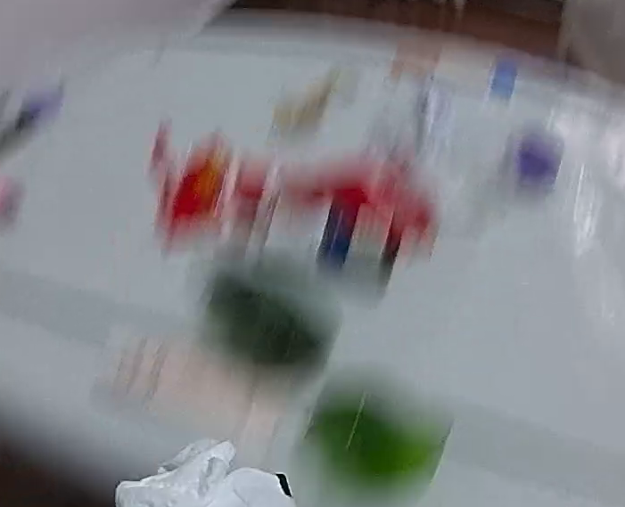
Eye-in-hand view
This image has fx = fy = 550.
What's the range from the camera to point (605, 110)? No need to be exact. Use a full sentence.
The camera is separated from point (605, 110) by 44 centimeters.

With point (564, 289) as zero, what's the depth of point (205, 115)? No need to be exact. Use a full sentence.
Point (205, 115) is farther from the camera than point (564, 289) by 13 centimeters.

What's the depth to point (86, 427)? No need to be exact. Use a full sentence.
Point (86, 427) is at a depth of 21 centimeters.

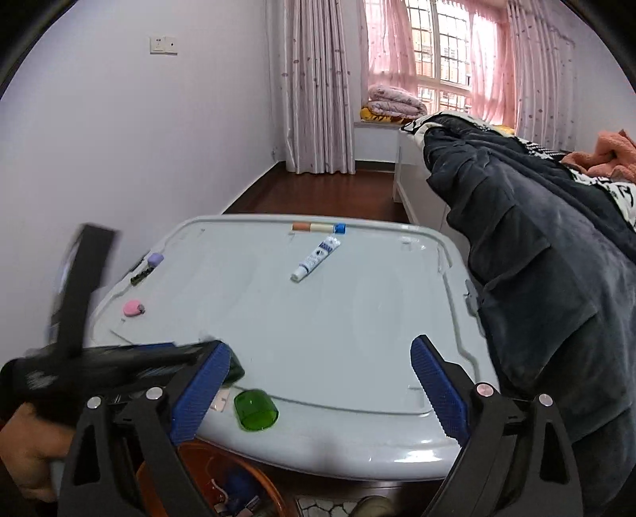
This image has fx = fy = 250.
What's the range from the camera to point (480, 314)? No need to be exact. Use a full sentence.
The camera is separated from point (480, 314) by 28 centimeters.

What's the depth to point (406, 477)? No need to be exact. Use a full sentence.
Point (406, 477) is at a depth of 16 centimeters.

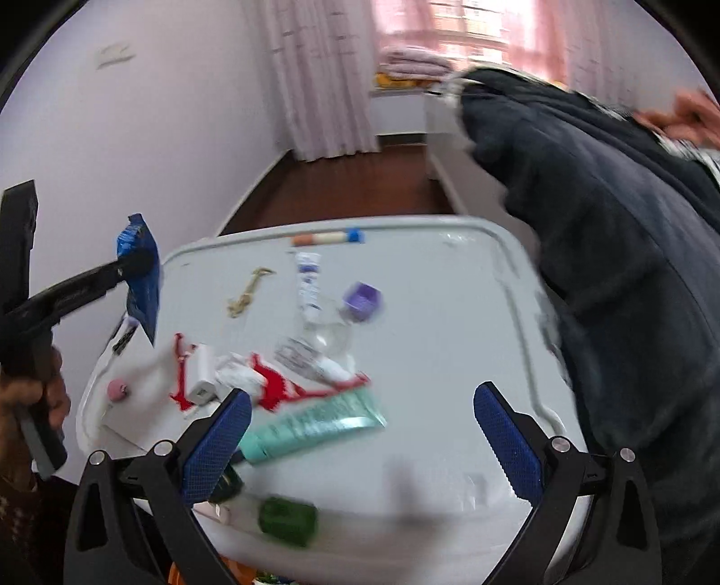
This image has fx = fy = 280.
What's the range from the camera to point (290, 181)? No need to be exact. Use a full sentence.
The camera is separated from point (290, 181) by 158 centimeters.

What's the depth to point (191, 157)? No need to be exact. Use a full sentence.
Point (191, 157) is at a depth of 79 centimeters.

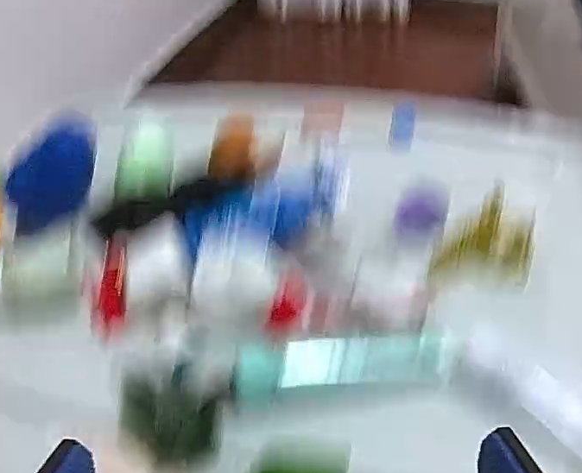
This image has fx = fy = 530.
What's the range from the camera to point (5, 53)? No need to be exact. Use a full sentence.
The camera is separated from point (5, 53) by 81 centimeters.

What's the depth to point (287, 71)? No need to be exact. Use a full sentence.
Point (287, 71) is at a depth of 157 centimeters.

